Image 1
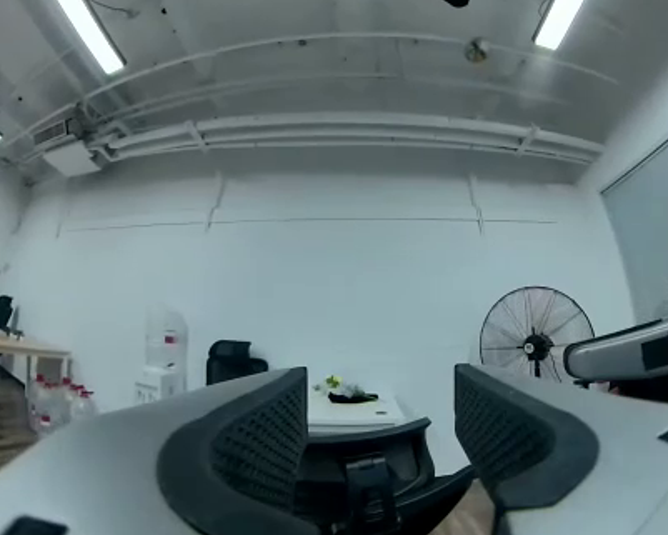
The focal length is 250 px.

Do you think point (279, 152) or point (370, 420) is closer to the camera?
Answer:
point (370, 420)
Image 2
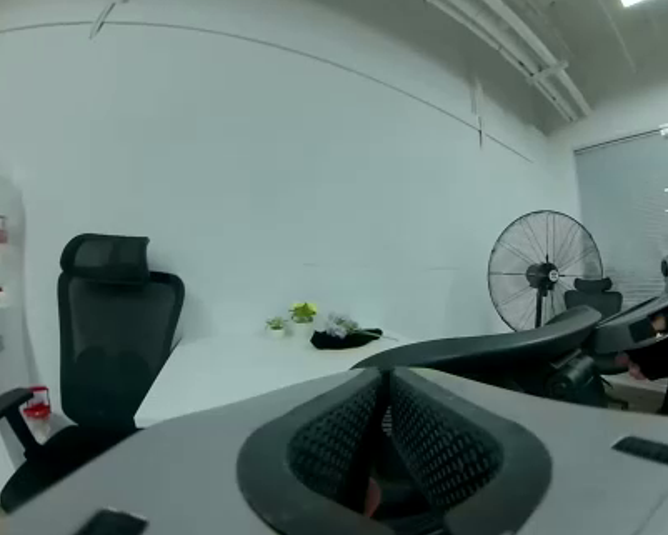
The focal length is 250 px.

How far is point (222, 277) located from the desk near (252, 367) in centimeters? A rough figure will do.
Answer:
47
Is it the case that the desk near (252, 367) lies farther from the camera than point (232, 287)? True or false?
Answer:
false
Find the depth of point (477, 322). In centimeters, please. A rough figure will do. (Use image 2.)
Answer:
170
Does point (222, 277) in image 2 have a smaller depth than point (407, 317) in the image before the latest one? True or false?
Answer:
true
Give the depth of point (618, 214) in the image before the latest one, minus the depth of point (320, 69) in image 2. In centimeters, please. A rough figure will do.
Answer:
30
